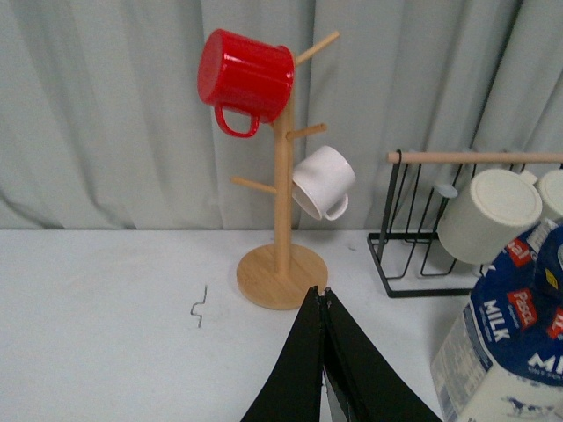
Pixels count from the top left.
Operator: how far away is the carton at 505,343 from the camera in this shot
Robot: Looks like 0.253 metres.
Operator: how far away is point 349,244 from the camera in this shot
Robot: Looks like 0.556 metres.
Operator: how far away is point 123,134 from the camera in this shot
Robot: Looks like 0.451 metres.
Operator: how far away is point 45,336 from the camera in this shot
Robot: Looks like 0.405 metres.
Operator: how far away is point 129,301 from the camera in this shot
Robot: Looks like 0.453 metres.
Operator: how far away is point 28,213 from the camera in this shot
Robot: Looks like 0.553 metres.
